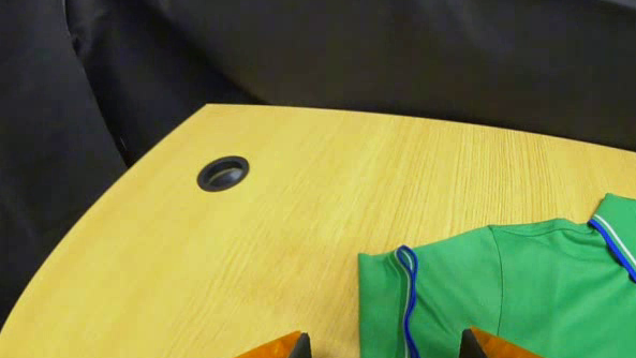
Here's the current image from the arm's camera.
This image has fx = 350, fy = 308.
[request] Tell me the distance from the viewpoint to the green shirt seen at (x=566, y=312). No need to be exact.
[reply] Approximately 15 centimeters.
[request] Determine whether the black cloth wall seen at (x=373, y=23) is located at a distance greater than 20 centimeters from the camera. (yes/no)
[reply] Yes.
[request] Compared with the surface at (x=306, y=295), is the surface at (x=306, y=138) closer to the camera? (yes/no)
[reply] No.
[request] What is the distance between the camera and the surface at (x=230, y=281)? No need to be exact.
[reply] Approximately 23 centimeters.
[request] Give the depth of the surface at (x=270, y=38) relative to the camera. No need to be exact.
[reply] Approximately 36 centimeters.
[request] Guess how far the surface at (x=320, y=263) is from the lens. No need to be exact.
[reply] Approximately 23 centimeters.
